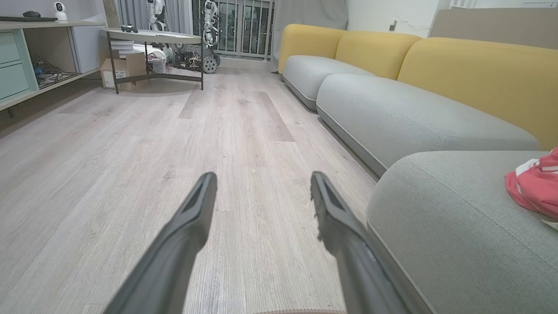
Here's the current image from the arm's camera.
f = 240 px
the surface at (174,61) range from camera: 3.0 metres.
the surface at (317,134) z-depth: 1.6 metres.
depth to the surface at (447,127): 0.9 metres.
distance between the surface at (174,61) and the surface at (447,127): 3.1 metres.
